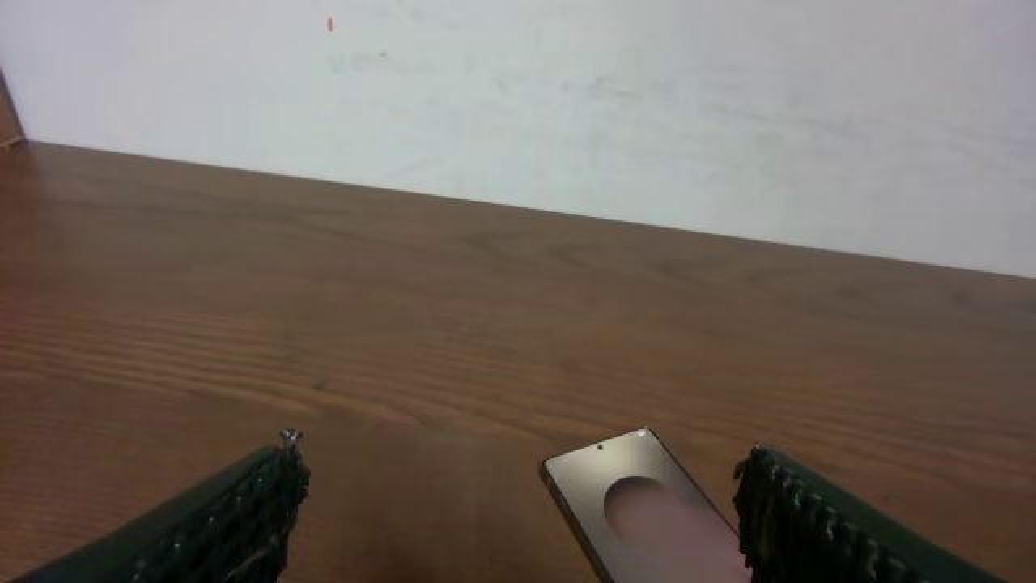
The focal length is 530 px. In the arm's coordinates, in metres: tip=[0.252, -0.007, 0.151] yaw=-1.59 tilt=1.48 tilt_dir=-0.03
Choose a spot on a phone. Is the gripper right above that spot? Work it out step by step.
Phone: at (649, 517)
Where the gripper would land: below the picture
Offset right in the picture ~ 0.090 m
Offset up in the picture ~ 0.111 m
Picture right, in the arm's axes = (cos(yaw), sin(yaw)) = (cos(-1.59), sin(-1.59)) = (-0.019, -1.000)
Picture up, in the arm's axes = (-sin(yaw), cos(yaw)) = (1.000, -0.019)
Move = offset right * picture right + offset up * picture up = 0.090 * (-0.019, -1.000) + 0.111 * (1.000, -0.019) = (0.109, -0.092) m
New position = tip + move = (0.252, -0.007) + (0.109, -0.092) = (0.361, -0.099) m
Distance to move = sqrt(0.109**2 + (-0.092)**2) = 0.143 m
Lined up (within 0.02 m)? 0.143 >= 0.02, so no
